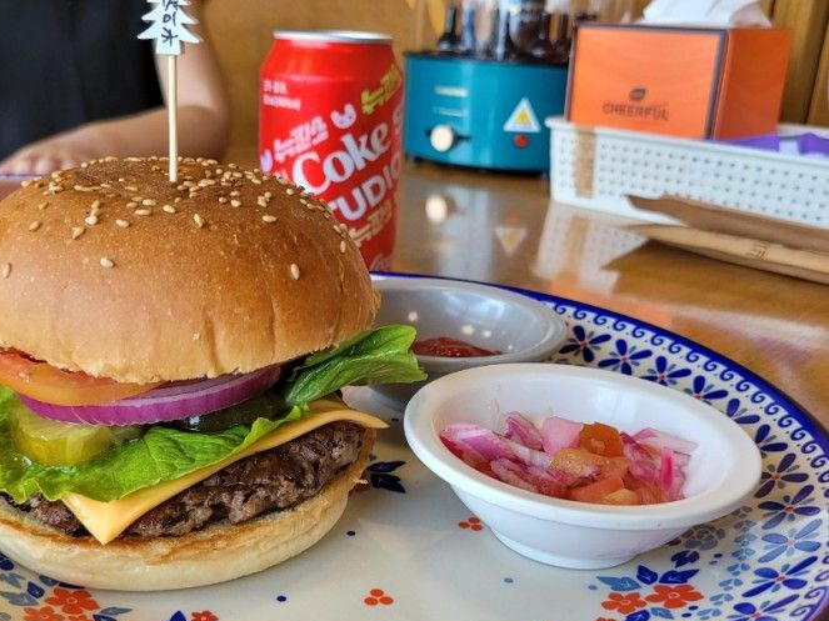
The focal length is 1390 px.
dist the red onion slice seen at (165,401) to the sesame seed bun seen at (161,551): 41 mm
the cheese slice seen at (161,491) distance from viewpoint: 362 mm
